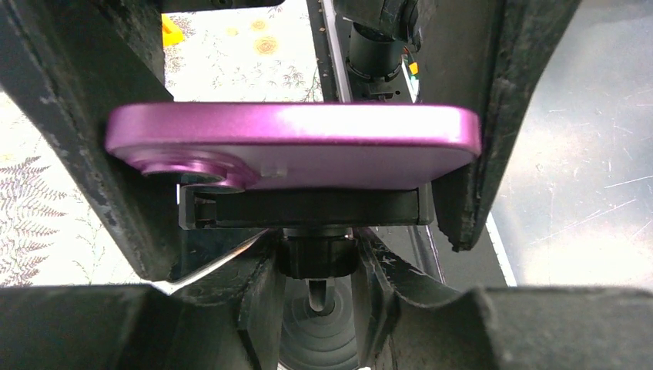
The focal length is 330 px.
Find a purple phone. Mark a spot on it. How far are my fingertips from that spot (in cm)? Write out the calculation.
Where the fingertips would meet: pixel (323, 230), depth ≈ 14.9 cm
Purple phone: pixel (241, 146), depth ≈ 5.4 cm
Ahead = object depth - fingertip depth = 5.4 - 14.9 = -9.5 cm
Right of the fingertips ≈ -1.2 cm
Down from the fingertips ≈ -2.5 cm
Straight-line distance = √(ahead² + right² + down²) = √((-9.5)² + (-1.2)² + (-2.5)²) = 9.9 cm
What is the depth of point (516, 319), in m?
0.03
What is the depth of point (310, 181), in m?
0.08
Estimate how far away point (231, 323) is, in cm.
6.2
